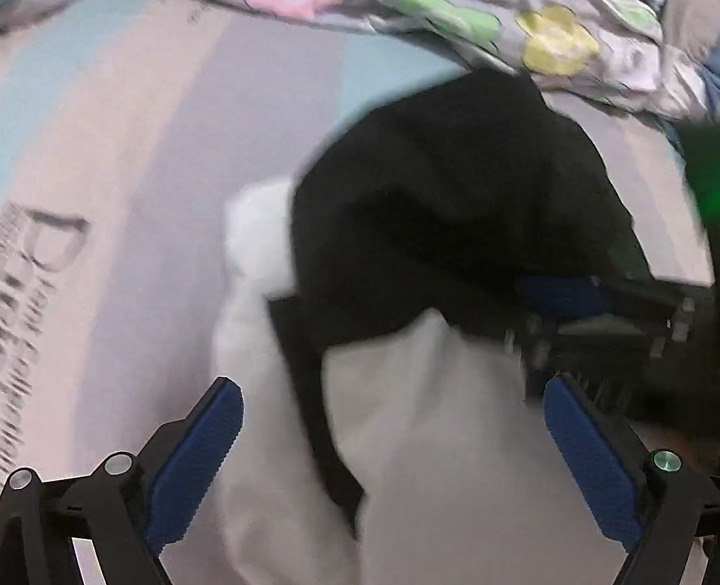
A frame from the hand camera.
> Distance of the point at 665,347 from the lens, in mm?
About 98 mm
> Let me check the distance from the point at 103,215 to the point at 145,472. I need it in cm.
About 25 cm
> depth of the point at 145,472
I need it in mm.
About 71 mm
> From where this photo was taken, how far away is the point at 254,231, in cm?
About 27 cm
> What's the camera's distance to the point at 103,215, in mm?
About 251 mm
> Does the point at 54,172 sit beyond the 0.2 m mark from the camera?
Yes
